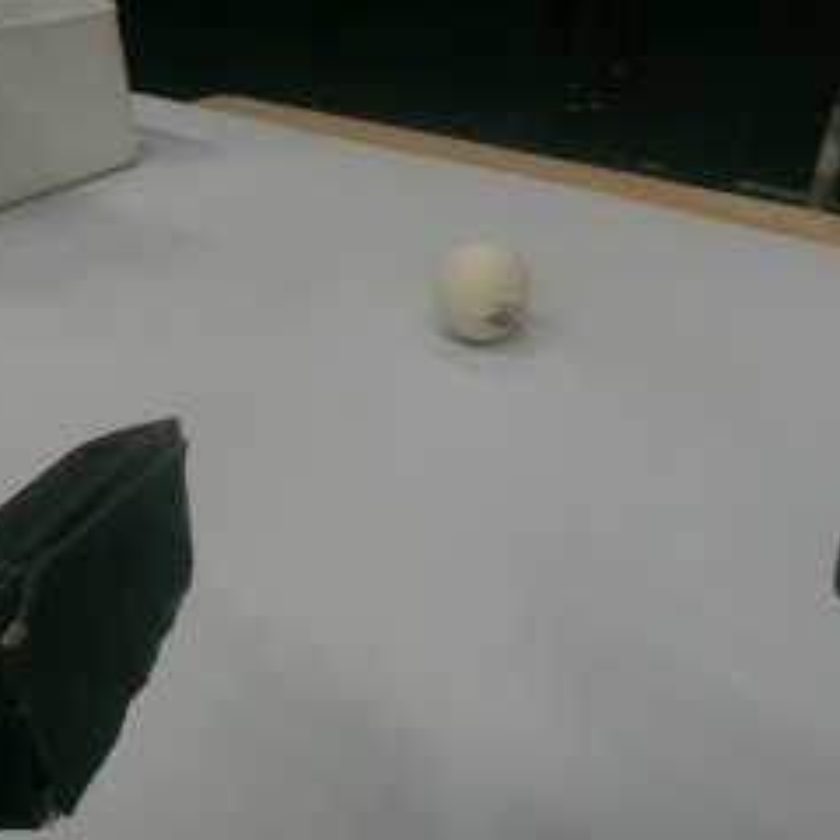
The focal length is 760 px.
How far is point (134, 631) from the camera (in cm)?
7.6
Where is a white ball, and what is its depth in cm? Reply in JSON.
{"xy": [481, 278], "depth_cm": 29.2}
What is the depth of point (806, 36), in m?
1.510
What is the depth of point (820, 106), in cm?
155.5
